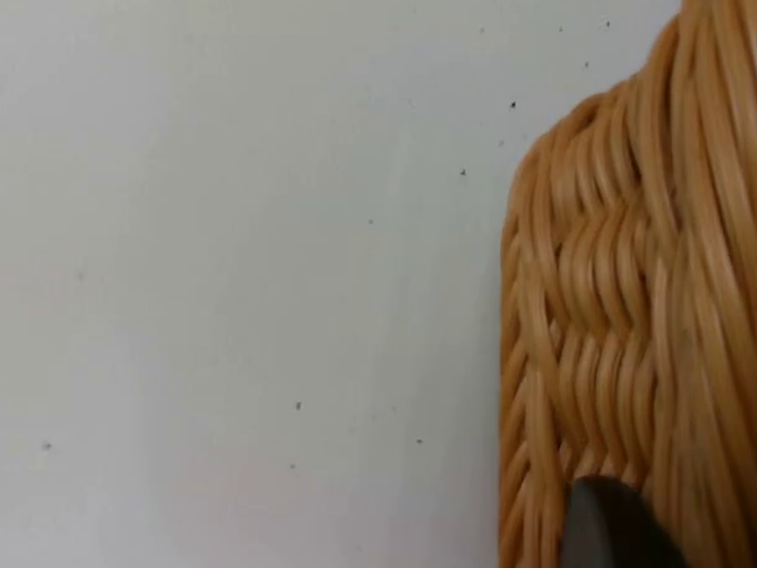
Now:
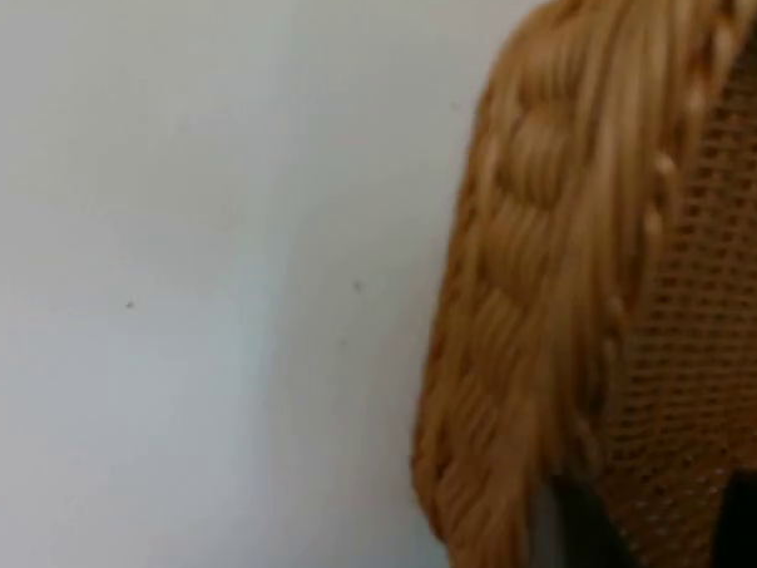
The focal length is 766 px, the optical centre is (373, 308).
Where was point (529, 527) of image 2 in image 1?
on the gripper
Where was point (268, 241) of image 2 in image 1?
[186, 384]
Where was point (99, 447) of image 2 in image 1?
out of view
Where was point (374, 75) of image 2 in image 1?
[277, 215]
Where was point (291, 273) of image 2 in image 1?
[216, 414]
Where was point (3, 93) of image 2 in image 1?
out of view
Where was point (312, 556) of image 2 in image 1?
out of view
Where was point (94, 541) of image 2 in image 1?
out of view
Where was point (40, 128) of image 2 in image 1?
out of view
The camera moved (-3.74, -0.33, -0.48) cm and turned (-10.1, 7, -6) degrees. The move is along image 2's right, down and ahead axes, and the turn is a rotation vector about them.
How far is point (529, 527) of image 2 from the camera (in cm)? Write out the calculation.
In image 1: it moves with the camera, so can't triangulate
Depth by eye ≈ 10.2 cm
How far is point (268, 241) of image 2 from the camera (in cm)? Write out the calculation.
In image 1: (186, 384)
Lens distortion: small
Corrected for the turn = (186, 384) rotated by (10.1, -7, 6) degrees = (83, 223)
Disparity in x = 83 − 268 = -185 px
Pixels from centre = 83 − 373 = -290 px
Depth = (focal length × move right − pixels from centre × move ahead) ÷ disparity = (766 × (-3.74) − (-290) × (-0.48)) ÷ (-185) = (-2864.84 − 139.2) ÷ (-185) = -3004.04 ÷ (-185) = 16.2 cm
